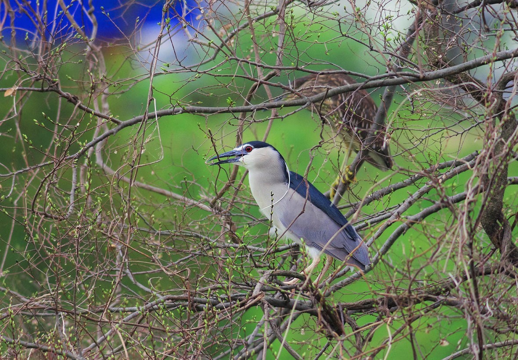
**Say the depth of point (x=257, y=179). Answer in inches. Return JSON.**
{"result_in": 79.4}

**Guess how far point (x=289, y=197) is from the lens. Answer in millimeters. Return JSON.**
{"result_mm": 2006}

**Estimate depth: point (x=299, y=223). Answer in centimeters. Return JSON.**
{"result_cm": 196.2}

